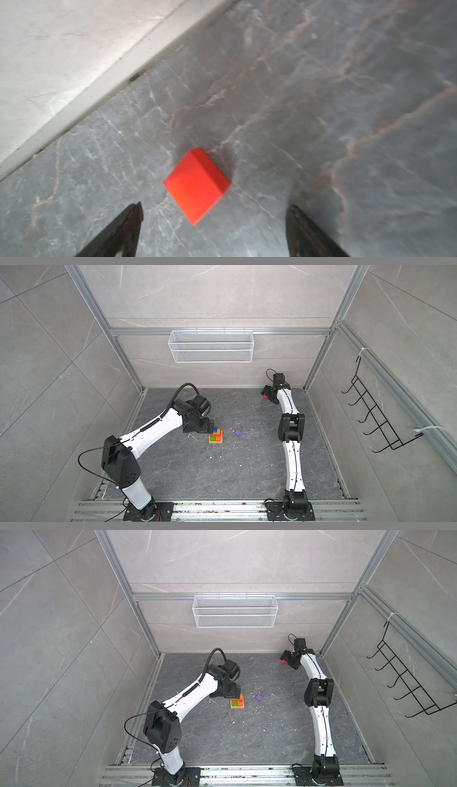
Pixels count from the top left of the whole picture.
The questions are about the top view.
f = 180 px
I need the distance between the fingertips and the red cube located at <196, 185>. In centimetres, please.
Answer: 1.6
